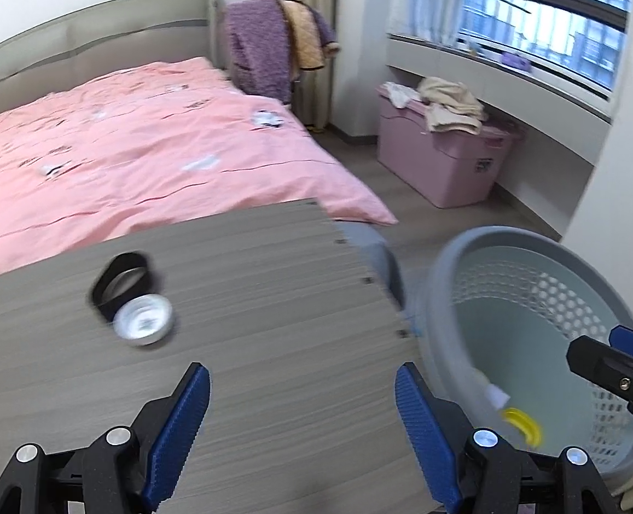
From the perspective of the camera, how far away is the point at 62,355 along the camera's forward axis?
19.2 centimetres

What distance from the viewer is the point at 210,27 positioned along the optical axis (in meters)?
1.689

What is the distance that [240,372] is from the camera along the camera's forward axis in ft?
0.661

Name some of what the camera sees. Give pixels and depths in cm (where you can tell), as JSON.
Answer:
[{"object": "pink quilt", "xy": [108, 149], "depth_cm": 69.0}, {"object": "black round container", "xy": [119, 283]}, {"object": "grey wood table", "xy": [26, 412], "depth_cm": 15.1}, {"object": "white lid", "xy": [144, 324], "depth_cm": 21.7}]

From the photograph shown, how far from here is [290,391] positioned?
19.4cm

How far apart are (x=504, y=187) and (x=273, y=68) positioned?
140.8 cm

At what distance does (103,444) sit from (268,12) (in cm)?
155.8

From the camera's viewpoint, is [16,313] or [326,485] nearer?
[326,485]

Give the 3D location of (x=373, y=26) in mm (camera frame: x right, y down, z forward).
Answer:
(342, -1360, 1618)

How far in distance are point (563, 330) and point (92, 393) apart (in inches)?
18.27

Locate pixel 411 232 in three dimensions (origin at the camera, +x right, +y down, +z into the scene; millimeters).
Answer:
(408, -112, 1419)

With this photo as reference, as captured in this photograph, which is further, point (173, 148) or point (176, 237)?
point (173, 148)

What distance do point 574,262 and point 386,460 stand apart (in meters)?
0.292

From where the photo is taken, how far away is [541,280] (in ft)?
1.036

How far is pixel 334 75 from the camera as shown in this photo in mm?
2024

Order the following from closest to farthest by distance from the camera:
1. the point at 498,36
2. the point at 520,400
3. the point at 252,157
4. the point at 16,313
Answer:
the point at 16,313, the point at 520,400, the point at 252,157, the point at 498,36

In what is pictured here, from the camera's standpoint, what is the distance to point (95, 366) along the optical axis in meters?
0.191

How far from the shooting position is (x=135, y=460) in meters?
0.062
